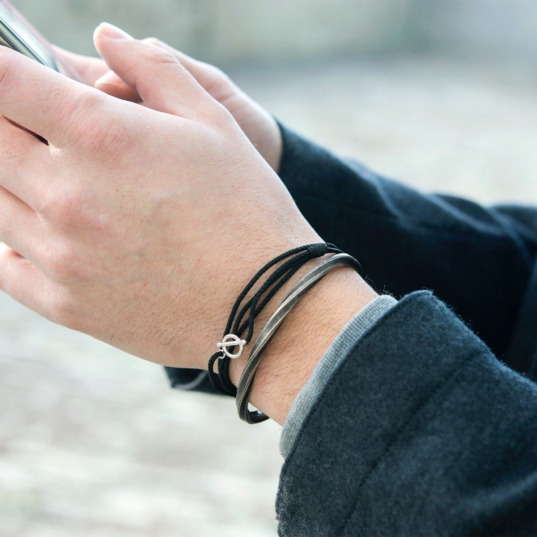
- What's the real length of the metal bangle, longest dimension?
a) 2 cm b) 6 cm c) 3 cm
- b
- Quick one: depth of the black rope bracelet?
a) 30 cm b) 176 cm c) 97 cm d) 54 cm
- a
